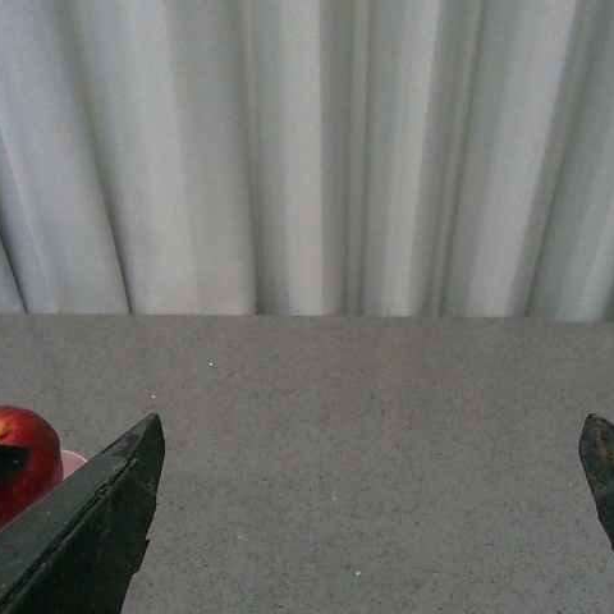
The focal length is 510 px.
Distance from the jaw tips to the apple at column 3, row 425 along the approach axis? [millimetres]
153 millimetres
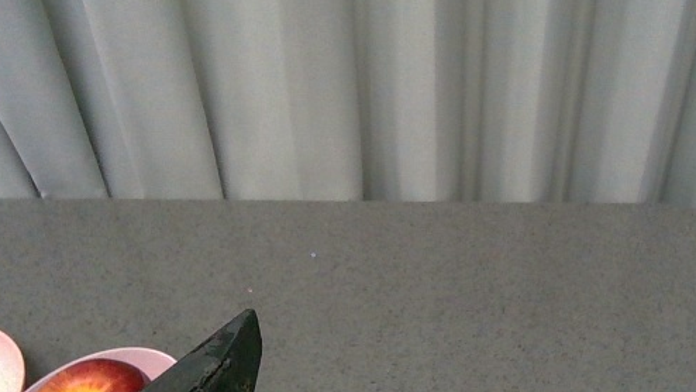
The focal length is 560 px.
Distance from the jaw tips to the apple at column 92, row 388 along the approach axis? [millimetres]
168 millimetres
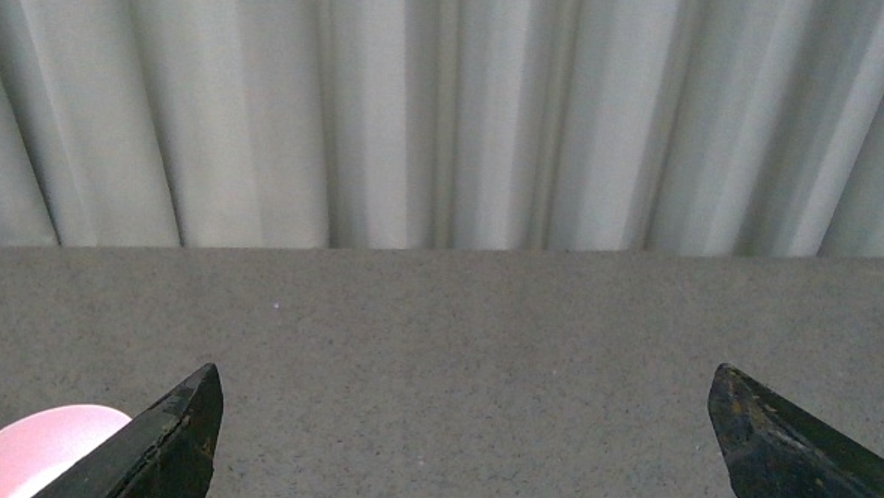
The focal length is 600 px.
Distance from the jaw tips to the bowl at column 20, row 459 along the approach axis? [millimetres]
202 millimetres
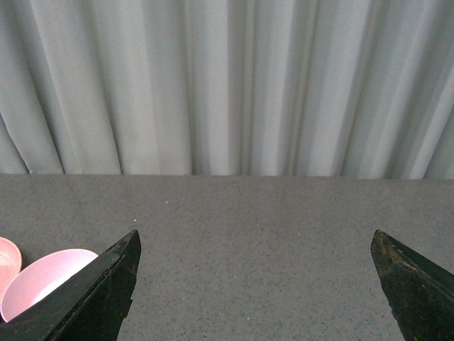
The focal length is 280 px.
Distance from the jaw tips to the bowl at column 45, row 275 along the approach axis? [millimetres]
201 millimetres
